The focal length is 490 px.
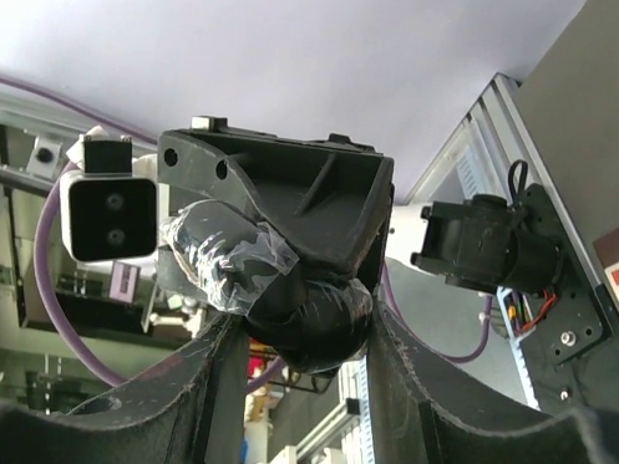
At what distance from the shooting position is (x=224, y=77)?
26.96 inches

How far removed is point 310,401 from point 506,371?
9.495ft

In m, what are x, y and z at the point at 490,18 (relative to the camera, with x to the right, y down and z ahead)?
(0.231, -0.274, 0.619)

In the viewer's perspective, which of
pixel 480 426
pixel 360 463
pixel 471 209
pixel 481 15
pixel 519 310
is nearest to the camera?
pixel 480 426

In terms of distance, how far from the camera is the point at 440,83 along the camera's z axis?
0.692 metres

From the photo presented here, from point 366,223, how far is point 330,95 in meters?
0.591

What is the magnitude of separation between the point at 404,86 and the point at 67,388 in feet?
15.401

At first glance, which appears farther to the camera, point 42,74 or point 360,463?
point 360,463

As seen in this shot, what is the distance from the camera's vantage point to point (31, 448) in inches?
1.42

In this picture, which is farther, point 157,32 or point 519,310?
point 157,32

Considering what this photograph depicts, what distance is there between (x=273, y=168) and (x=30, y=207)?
4.872m

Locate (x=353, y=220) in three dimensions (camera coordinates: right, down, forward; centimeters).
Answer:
(1.4, -0.4, 15.6)

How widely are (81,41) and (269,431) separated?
3.923 meters

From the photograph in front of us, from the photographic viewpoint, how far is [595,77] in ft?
1.664

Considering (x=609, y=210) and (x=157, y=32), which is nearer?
(x=609, y=210)

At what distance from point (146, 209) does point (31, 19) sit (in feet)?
1.725

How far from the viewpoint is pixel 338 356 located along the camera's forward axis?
0.122 m

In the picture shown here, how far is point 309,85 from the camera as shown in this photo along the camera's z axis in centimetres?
69.6

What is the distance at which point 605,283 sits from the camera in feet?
1.439

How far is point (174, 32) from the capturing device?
2.080 feet

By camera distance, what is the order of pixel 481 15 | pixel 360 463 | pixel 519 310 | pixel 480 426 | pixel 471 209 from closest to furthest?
1. pixel 480 426
2. pixel 471 209
3. pixel 519 310
4. pixel 481 15
5. pixel 360 463

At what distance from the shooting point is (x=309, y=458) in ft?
3.243

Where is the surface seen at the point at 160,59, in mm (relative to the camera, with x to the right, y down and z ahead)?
(-200, -232, 663)
